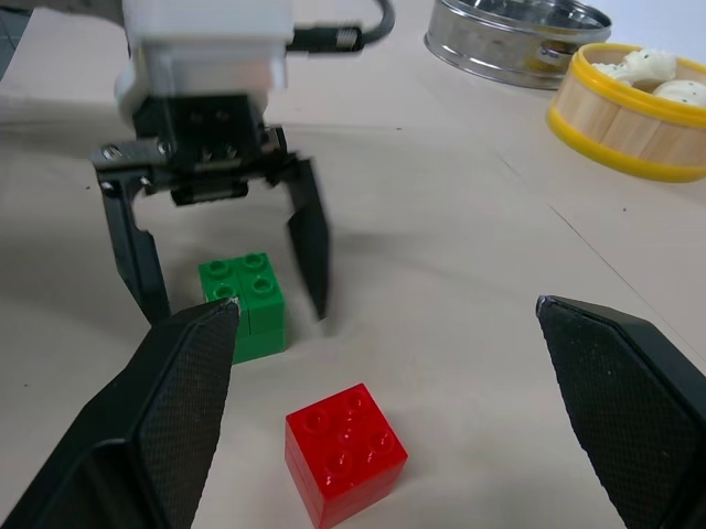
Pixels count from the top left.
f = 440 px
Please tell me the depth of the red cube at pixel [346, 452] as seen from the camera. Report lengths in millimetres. The depth is 133 millimetres.
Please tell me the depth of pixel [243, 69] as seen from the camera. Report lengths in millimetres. The depth is 134 millimetres.
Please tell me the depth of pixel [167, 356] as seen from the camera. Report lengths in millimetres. The depth is 68 millimetres.
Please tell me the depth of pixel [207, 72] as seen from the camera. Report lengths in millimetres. The depth is 130 millimetres.
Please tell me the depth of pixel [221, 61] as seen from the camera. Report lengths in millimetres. The depth is 128 millimetres.
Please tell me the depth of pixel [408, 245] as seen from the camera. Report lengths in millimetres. The depth is 265 millimetres.
